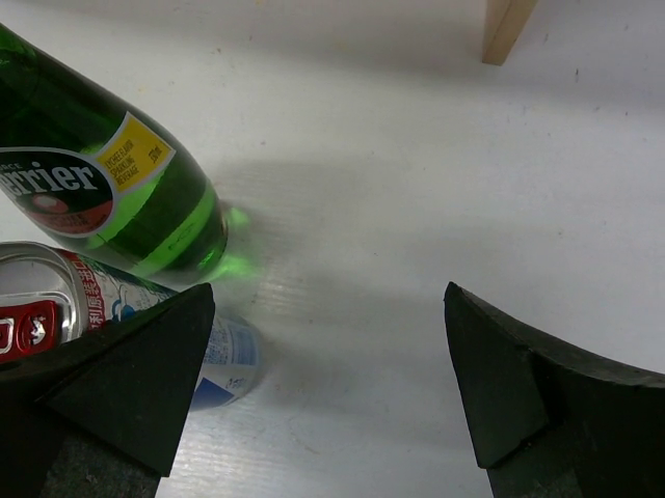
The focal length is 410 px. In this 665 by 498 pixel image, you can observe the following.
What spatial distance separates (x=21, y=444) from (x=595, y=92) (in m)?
0.344

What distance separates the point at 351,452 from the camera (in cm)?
21.7

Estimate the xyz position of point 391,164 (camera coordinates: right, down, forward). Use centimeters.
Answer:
(3.3, -5.4, 26.6)

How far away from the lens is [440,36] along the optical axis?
0.294 metres

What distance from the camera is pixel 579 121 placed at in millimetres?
275

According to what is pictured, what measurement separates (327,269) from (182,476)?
0.136 metres

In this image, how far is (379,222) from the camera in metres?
0.254

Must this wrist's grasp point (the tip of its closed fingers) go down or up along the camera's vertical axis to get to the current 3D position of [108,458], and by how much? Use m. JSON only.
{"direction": "down", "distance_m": 0.026}

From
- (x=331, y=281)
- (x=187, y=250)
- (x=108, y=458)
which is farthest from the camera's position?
(x=331, y=281)

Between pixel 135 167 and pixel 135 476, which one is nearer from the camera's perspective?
pixel 135 476

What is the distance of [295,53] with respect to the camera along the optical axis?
29.0 cm

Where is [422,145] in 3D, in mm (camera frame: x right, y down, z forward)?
(54, -67, 269)

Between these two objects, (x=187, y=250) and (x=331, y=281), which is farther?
(x=331, y=281)

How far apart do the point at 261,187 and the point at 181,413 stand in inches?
6.45

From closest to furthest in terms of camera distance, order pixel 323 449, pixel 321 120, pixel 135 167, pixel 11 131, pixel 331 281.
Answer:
pixel 11 131
pixel 135 167
pixel 323 449
pixel 331 281
pixel 321 120

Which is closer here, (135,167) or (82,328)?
(82,328)

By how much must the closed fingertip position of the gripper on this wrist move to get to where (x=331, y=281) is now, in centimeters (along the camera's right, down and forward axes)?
(0.0, 0.2, 9.4)

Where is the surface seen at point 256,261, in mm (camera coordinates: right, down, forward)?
(-51, 9, 247)

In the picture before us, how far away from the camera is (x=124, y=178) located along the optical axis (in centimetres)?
14.1

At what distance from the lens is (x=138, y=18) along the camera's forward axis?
0.298 meters

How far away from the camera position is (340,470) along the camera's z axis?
0.215 meters

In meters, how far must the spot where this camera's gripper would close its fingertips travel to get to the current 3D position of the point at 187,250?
0.082

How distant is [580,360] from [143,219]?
0.488 feet

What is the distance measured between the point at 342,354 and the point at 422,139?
14.8cm

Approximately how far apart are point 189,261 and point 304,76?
0.159 meters

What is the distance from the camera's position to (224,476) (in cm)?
21.3

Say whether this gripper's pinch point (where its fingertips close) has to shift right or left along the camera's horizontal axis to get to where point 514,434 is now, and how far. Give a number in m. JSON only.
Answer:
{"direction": "right", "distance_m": 0.043}
